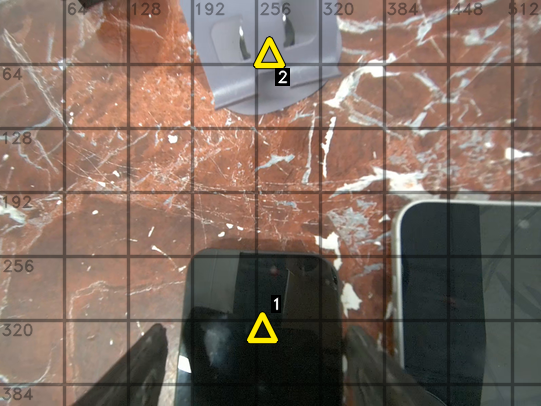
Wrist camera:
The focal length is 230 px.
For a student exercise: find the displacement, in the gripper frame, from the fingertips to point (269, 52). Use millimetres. 9 millimeters to the right / 98 millimeters up / 54 millimeters forward
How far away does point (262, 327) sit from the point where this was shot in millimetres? 100 millimeters
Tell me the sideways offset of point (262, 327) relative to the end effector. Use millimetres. 6 millimeters to the right
